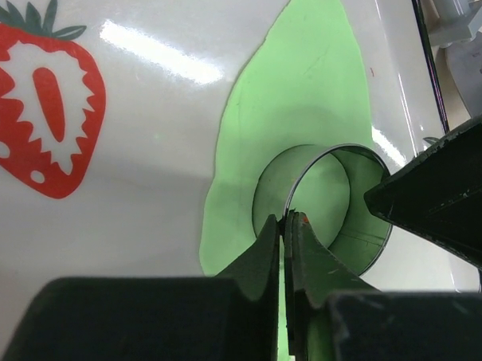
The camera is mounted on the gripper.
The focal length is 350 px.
Operator: Distance of the dough at (x=303, y=90) from the gripper fingertips (cm)?
Robot: 7.6cm.
